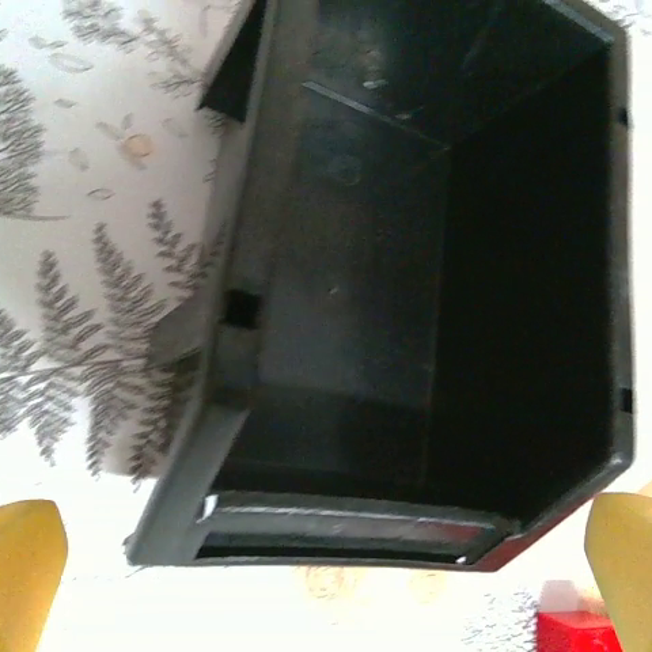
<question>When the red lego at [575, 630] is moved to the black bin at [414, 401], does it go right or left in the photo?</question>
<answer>left</answer>
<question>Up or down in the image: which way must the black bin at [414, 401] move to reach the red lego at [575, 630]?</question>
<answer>down</answer>
